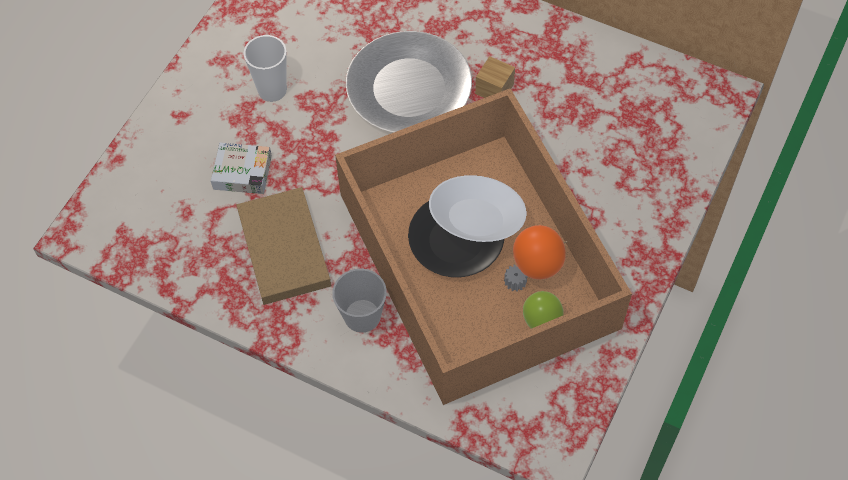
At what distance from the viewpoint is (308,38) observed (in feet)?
7.37

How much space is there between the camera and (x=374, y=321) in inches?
76.38

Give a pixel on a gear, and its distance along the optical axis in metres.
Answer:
[515,278], 1.981 metres

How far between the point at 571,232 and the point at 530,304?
144 mm

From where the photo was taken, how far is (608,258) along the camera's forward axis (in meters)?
1.89

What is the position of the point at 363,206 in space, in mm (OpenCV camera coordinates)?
(-91, -50, 1939)

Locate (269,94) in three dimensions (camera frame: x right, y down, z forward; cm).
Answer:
(-25.9, -24.4, 215.9)

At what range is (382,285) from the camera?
1924 mm

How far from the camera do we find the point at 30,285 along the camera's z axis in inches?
113.86

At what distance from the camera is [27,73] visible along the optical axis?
3.18 metres

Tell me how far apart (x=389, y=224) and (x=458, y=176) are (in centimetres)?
14.3

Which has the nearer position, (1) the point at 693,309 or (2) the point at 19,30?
(1) the point at 693,309

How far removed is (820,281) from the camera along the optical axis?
2.87 metres

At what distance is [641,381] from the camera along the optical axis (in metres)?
2.76

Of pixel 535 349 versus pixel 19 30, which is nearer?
pixel 535 349

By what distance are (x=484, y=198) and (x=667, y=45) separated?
1.491ft

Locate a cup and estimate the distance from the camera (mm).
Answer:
(267, 66), 2174 mm

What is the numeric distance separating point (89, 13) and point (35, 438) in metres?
1.14

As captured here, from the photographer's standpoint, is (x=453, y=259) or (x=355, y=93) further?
(x=355, y=93)
